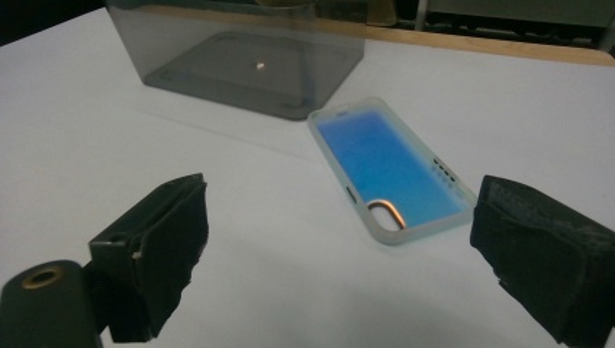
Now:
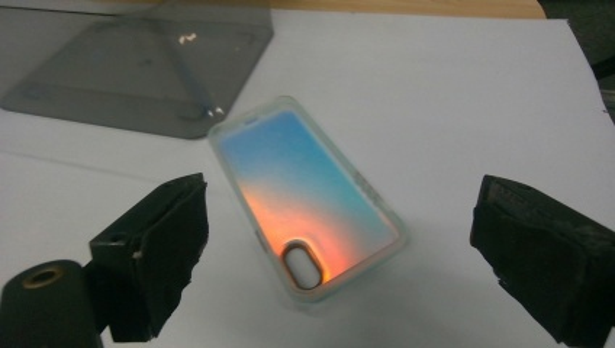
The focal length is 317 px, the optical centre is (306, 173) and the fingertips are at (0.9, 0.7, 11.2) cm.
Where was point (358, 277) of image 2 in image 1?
[430, 234]
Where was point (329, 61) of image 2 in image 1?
[412, 79]
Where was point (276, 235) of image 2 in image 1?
[362, 193]
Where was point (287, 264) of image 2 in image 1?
[372, 214]
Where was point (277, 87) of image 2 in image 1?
[367, 92]
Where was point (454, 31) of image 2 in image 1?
[526, 68]
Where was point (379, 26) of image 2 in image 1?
[457, 59]
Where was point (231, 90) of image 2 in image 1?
[327, 90]
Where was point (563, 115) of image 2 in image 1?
out of view
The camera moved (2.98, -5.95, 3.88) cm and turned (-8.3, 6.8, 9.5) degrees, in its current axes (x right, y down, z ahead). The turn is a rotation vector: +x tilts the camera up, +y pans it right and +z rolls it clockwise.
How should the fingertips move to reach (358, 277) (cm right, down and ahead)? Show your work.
Same point in image 1: (430, 234)
Lens distortion: small
Without the rotation = (430, 234) rotated by (8.3, -6.8, -9.5) degrees = (391, 169)
Parallax in y = 169 − 277 = -108 px
Pixels from centre = 169 − 173 = -4 px
Depth = (focal length × move down − pixels from centre × move ahead) / parallax = (317 × (-5.95) − (-4) × 3.88) / (-108) = (-1886.15 − (-15.52)) / (-108) = -1870.63 / (-108) = 17.3 cm
Right of the camera = (x − centre x) × depth / focal length = (358 − 306) × 17.3 / 317 = 2.8 cm
Down from the camera = (y − centre y) × depth / focal length = (277 − 173) × 17.3 / 317 = 5.7 cm
Offset = (right, down, depth) − fingertips = (2.8, 5.7, 17.3) − (0.9, 0.7, 11.2) = (1.9, 5.0, 6.1) cm
Between the fingers? no
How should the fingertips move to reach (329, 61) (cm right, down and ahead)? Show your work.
Same point in image 1: (412, 79)
Lens distortion: small
Without the rotation = (412, 79) rotated by (8.3, -6.8, -9.5) degrees = (356, 16)
Parallax in y = 16 − 61 = -45 px
Pixels from centre = 16 − 173 = -157 px
Depth = (focal length × move down − pixels from centre × move ahead) / parallax = (317 × (-5.95) − (-157) × 3.88) / (-45) = (-1886.15 − (-609.16)) / (-45) = -1276.99 / (-45) = 28.4 cm
Right of the camera = (x − centre x) × depth / focal length = (329 − 306) × 28.4 / 317 = 2.1 cm
Down from the camera = (y − centre y) × depth / focal length = (61 − 173) × 28.4 / 317 = -10.0 cm
Offset = (right, down, depth) − fingertips = (2.1, -10.0, 28.4) − (0.9, 0.7, 11.2) = (1.2, -10.7, 17.2) cm
Between the fingers? no
